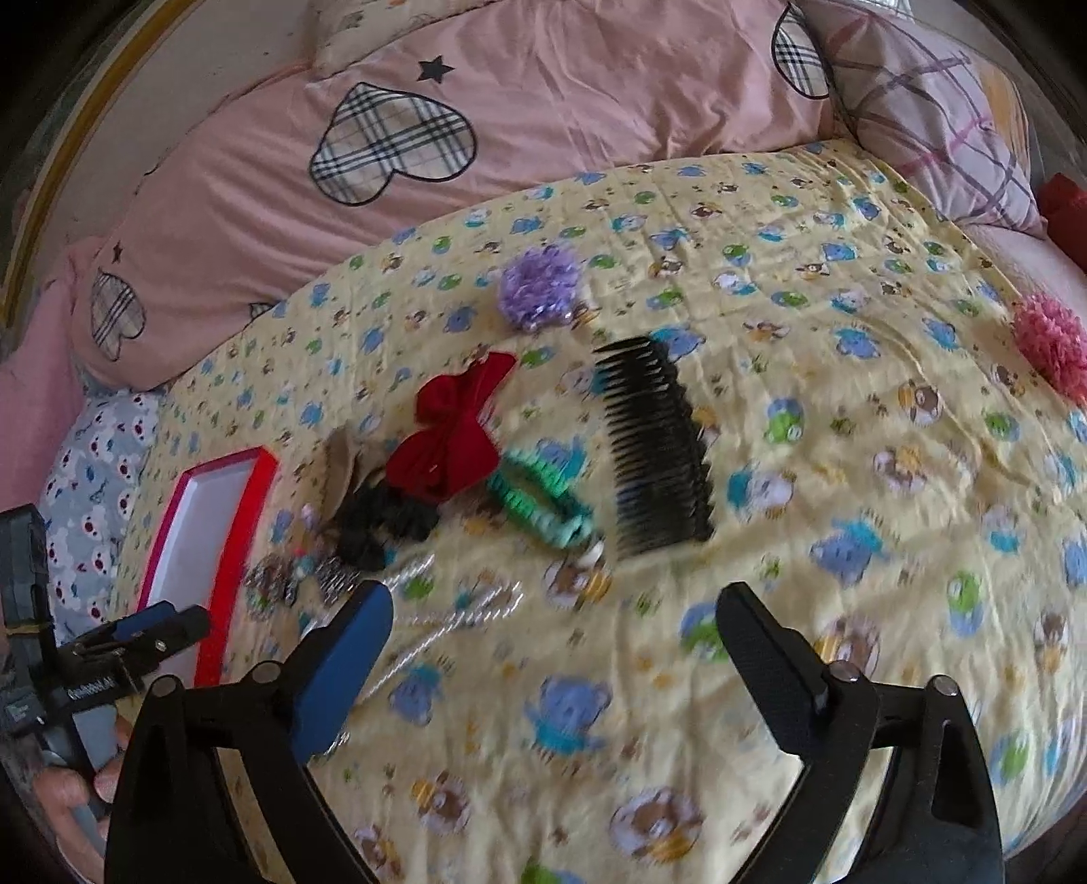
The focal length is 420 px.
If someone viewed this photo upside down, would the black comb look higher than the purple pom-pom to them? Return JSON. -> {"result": "yes"}
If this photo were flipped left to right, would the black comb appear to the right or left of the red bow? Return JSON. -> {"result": "left"}
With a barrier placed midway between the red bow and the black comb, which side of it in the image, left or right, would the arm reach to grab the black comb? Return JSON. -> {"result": "right"}
